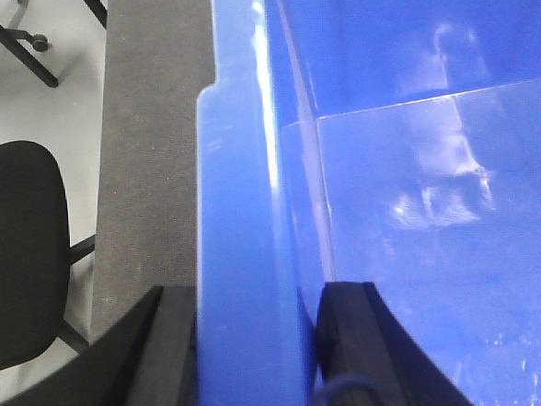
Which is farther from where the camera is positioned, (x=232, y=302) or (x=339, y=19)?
(x=339, y=19)

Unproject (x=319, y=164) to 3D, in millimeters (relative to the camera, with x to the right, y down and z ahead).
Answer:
(33, -26, 308)

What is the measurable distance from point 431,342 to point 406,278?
0.036 m

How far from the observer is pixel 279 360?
8.4cm

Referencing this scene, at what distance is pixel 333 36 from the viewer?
0.837 feet

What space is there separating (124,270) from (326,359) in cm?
38.1

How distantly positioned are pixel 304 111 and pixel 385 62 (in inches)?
2.76

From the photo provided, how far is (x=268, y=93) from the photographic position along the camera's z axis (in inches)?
4.12

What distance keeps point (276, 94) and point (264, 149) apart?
17 millimetres

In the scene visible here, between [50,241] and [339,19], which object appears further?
[50,241]

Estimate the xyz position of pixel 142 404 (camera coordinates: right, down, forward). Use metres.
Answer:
(-0.020, 0.031, 0.072)

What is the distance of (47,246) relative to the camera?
3.008 feet

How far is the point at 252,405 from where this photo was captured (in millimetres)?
82

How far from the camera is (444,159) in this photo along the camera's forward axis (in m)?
0.298

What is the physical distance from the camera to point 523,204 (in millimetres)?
282

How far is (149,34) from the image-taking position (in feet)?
1.806

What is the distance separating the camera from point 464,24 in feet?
0.840

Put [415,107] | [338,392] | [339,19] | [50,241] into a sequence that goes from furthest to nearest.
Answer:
[50,241] > [415,107] > [339,19] > [338,392]

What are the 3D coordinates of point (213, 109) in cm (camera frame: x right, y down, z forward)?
(-1.3, -2.1, 10.2)

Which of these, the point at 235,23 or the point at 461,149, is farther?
the point at 461,149

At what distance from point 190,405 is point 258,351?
15 mm

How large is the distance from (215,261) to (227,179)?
0.056 ft

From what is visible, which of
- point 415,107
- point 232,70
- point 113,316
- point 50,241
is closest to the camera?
point 232,70
